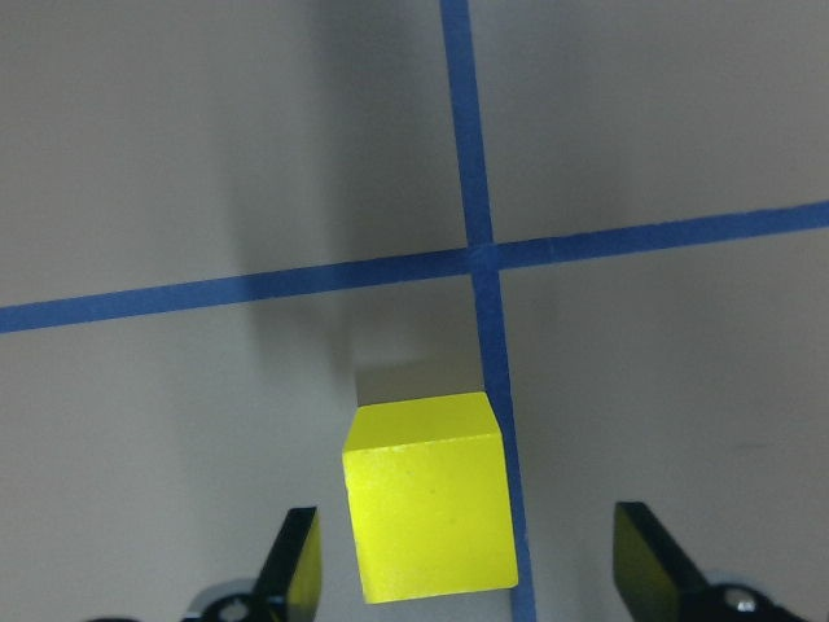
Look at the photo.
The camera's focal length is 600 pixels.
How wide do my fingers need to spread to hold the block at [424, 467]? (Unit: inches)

1.9 in

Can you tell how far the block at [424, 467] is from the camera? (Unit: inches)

7.2 in

